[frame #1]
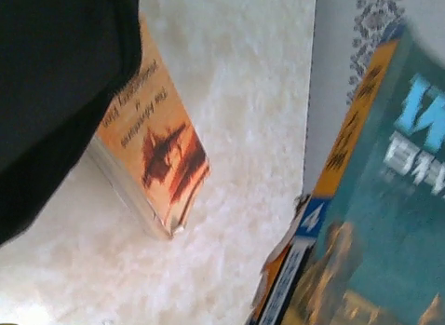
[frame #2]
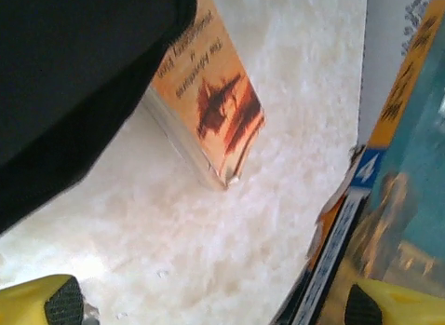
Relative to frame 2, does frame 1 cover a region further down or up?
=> up
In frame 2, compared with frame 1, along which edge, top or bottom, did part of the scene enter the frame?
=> bottom
